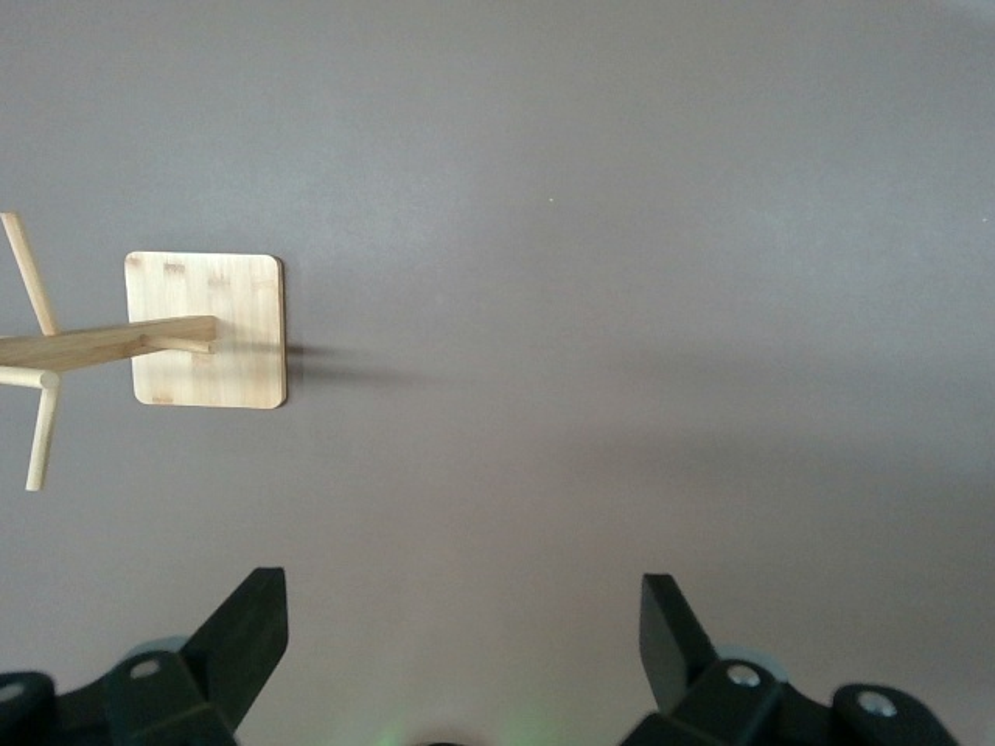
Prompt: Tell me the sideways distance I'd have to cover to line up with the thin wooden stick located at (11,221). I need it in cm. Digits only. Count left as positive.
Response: 31.2

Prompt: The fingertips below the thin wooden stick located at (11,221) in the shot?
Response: yes

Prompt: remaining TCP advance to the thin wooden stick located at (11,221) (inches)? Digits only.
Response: 9.5

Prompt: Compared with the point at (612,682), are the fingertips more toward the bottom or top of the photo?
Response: top

